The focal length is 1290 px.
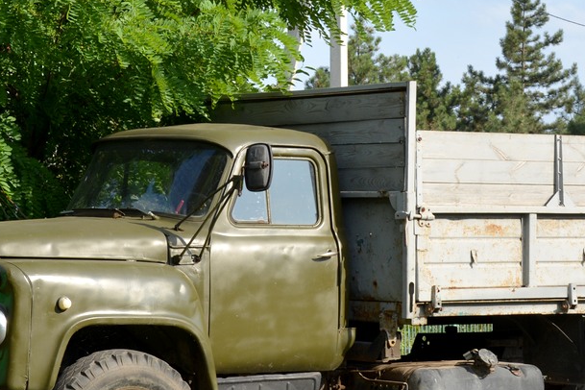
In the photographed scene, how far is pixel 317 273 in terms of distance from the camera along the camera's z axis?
800 cm

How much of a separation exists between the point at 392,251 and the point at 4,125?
2.84m

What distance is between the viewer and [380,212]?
811cm

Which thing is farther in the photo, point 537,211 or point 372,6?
point 372,6

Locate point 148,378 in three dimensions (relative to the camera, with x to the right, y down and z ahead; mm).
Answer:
(-788, 1007, 7088)

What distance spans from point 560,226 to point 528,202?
0.30m

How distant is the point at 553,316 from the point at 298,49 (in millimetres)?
2642

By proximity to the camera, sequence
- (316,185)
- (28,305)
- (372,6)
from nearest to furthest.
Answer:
1. (28,305)
2. (316,185)
3. (372,6)

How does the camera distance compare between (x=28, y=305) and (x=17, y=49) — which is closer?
(x=28, y=305)

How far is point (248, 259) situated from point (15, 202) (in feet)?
6.89

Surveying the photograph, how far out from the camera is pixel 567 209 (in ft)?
27.9

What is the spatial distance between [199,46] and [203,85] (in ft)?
1.00

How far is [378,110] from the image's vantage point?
8207 mm

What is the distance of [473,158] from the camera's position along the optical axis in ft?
27.1

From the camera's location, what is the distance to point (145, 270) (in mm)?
7198

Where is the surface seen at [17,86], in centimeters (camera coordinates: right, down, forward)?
(-187, -74, 883)

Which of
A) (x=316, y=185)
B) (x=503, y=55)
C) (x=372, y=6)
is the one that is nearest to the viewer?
(x=316, y=185)

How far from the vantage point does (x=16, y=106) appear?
9251 millimetres

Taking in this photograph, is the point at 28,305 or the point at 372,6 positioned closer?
the point at 28,305

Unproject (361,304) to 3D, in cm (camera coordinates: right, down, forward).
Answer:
(44, 70, 822)

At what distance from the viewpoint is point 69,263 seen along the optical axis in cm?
698

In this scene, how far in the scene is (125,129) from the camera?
968 centimetres

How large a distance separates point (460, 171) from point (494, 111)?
50.6 meters
